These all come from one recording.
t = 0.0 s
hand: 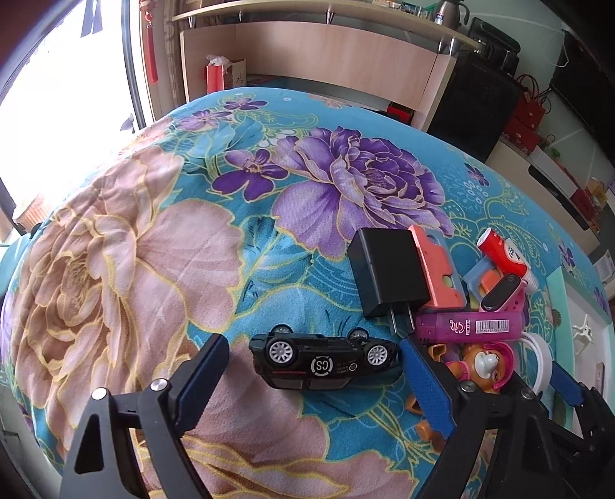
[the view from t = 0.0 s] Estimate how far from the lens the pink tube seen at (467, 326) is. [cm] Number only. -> 12.1
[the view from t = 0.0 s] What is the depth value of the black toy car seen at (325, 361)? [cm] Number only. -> 9.8
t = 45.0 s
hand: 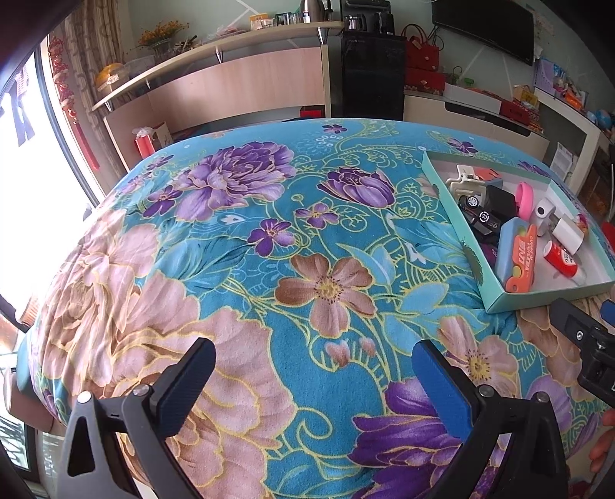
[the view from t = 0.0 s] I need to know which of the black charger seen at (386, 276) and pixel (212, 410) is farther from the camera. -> black charger seen at (386, 276)
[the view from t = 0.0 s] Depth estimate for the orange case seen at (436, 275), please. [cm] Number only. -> 14.4
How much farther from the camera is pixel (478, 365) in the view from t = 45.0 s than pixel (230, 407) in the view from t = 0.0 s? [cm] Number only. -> 2.5
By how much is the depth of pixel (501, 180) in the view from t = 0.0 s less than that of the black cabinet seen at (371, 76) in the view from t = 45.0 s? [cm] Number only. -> 60.2
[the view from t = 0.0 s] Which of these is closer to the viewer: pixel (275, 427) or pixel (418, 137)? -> pixel (275, 427)
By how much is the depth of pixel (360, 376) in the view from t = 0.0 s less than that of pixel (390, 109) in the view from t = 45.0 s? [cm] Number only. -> 92.4
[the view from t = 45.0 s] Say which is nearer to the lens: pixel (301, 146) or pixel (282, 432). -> pixel (282, 432)
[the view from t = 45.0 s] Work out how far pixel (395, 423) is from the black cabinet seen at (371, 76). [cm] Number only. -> 136.2
